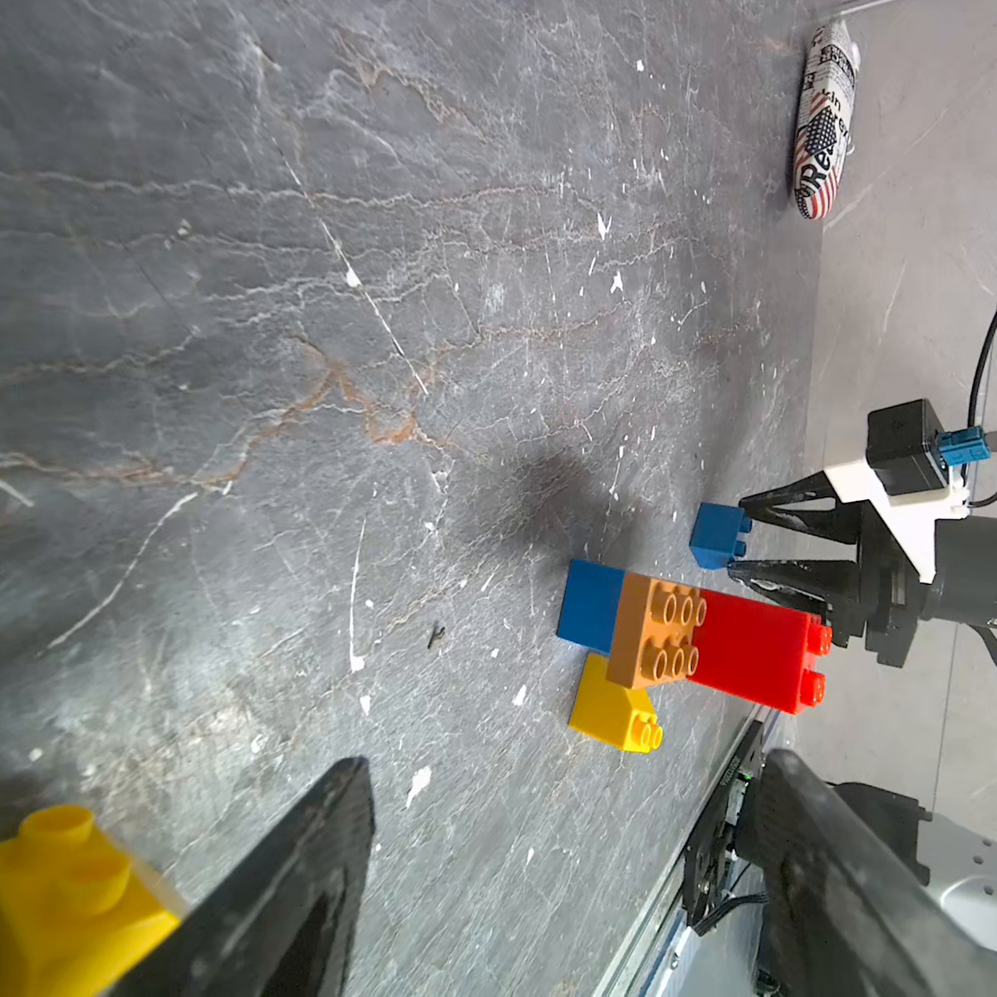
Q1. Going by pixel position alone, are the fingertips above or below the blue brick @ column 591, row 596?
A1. The fingertips appear below the blue brick @ column 591, row 596 in the picture.

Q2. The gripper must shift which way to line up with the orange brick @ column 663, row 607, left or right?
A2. Right.

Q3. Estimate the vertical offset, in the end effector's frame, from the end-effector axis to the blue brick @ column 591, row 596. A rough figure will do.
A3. It's 6cm down.

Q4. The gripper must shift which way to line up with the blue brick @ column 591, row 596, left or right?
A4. Right.

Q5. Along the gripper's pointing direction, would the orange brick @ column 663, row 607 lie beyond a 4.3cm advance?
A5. yep

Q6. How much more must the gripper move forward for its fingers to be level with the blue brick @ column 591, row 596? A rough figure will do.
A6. 12cm along the approach axis.

